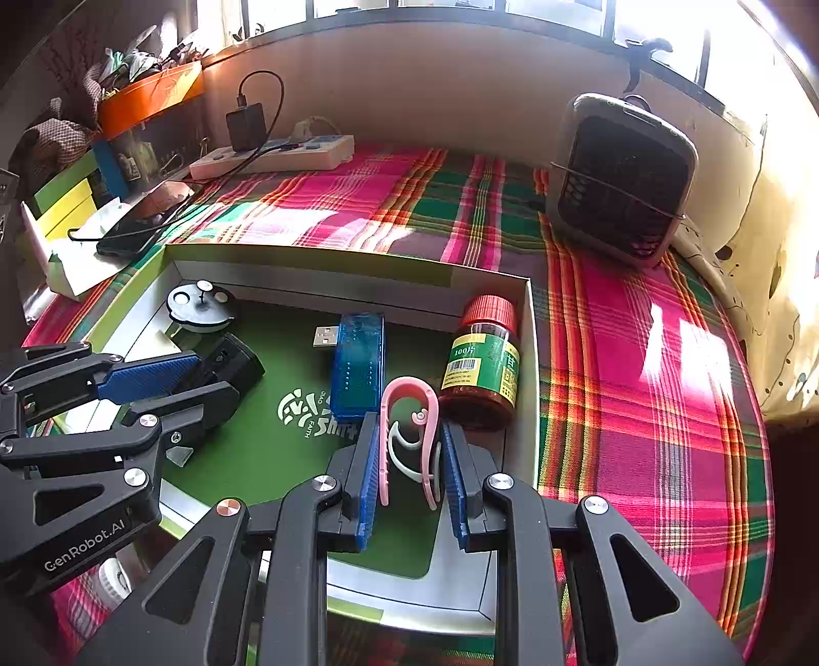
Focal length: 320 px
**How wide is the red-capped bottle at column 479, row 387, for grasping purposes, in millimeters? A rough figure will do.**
29

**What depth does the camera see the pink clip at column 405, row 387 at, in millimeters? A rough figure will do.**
124

